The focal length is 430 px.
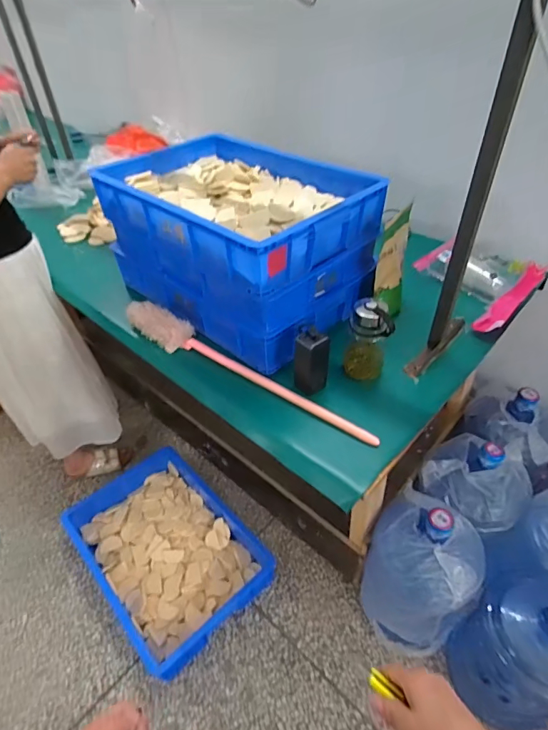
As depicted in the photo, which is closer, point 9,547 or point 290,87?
point 290,87

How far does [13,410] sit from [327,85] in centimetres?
129.8

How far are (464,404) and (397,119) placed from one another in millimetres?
808

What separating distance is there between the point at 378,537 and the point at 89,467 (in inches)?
40.06

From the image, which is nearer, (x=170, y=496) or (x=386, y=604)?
(x=386, y=604)

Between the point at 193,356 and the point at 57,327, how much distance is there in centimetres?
46.8

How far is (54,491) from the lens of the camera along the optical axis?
150.4 centimetres

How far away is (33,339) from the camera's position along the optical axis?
115.0 cm

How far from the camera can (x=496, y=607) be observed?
0.91 metres

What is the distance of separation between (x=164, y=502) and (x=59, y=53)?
1870 mm

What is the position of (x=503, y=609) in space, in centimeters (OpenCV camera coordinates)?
(48.1, 51.4, 90.3)

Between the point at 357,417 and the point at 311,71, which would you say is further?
the point at 311,71

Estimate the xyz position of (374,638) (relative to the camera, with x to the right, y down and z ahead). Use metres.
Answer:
(0.266, 0.721, 1.134)

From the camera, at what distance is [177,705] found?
1.06 metres

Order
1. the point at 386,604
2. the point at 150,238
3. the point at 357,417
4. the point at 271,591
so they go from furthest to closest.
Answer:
1. the point at 271,591
2. the point at 386,604
3. the point at 150,238
4. the point at 357,417

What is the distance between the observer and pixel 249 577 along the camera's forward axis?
124.3cm

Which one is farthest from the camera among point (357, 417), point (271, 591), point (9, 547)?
point (9, 547)

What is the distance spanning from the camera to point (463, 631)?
3.381ft

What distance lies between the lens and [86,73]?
186.7cm

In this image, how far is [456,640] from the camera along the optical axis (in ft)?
3.50

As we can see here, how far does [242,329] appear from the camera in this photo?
2.905ft

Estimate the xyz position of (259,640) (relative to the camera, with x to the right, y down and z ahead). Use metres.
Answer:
(-0.039, 0.740, 1.155)

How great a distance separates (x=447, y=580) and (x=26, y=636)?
1119 millimetres
